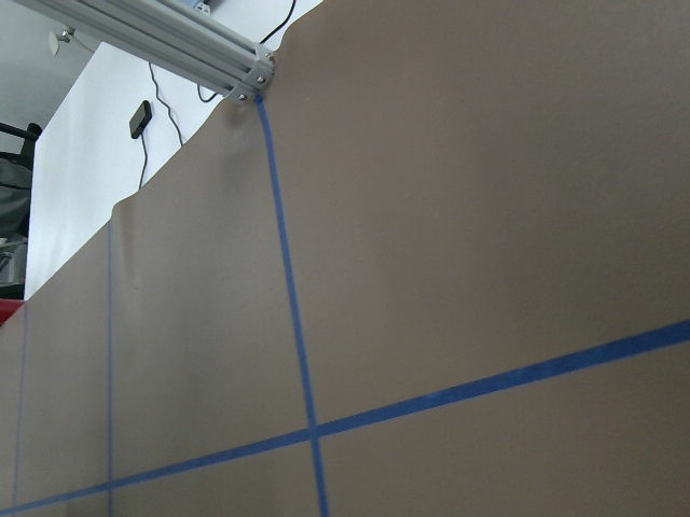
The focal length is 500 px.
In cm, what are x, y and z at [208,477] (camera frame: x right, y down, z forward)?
(-12.6, 20.4, 45.9)

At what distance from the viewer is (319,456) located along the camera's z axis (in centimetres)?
38.7

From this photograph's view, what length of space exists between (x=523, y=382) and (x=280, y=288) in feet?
0.749

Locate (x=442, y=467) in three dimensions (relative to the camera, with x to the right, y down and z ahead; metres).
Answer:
(0.063, 0.138, 0.324)

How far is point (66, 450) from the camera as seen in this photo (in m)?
0.632

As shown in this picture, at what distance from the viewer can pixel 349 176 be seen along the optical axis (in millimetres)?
426

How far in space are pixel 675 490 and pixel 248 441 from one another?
31.8 centimetres

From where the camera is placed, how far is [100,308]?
0.650 m

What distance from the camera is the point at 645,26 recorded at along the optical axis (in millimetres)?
299

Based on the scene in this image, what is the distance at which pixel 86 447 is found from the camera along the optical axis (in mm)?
603

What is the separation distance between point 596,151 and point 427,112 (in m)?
0.132

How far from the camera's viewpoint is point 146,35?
1.441ft

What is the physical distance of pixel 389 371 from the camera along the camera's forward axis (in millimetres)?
363

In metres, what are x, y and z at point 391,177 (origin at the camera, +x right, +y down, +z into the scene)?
(0.037, -0.064, 0.397)

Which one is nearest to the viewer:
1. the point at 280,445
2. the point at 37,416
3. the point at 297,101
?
the point at 280,445

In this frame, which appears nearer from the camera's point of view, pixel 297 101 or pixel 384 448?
pixel 384 448

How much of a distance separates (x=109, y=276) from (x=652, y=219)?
61.3 cm

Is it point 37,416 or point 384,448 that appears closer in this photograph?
point 384,448

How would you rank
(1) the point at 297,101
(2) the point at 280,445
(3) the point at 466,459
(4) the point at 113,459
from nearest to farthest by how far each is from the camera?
(3) the point at 466,459, (2) the point at 280,445, (1) the point at 297,101, (4) the point at 113,459

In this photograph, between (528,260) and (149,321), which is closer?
(528,260)

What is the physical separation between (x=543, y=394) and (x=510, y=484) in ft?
0.188

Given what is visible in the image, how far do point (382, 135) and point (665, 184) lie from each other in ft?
0.688

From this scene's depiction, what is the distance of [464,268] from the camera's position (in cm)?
34.3
